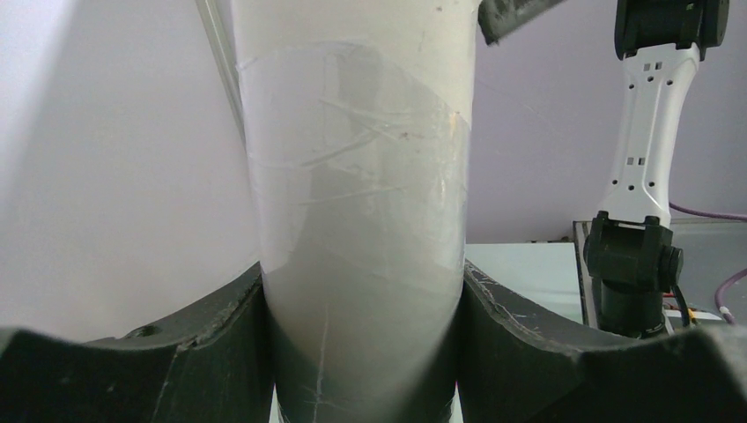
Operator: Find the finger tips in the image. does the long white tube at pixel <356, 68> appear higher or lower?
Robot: higher
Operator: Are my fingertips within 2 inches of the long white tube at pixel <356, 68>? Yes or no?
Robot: no
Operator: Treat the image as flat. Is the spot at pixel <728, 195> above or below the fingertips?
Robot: above
